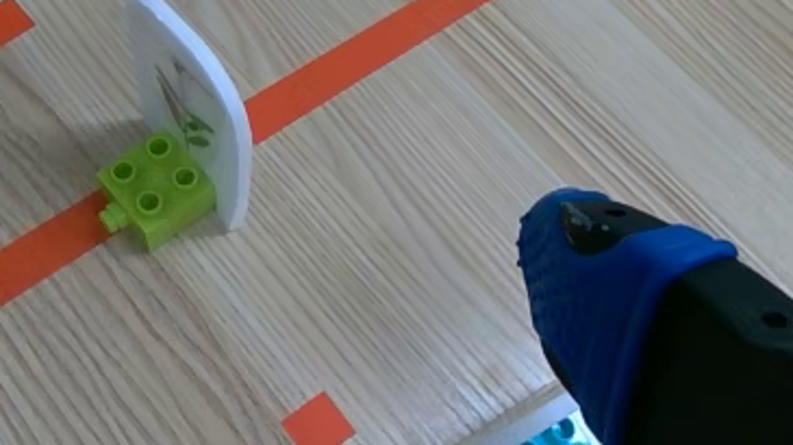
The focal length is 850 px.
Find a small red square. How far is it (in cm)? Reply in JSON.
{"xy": [320, 428], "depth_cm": 30.8}
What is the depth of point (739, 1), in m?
0.427
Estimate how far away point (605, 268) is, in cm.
10.3
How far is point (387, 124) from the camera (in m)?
0.369
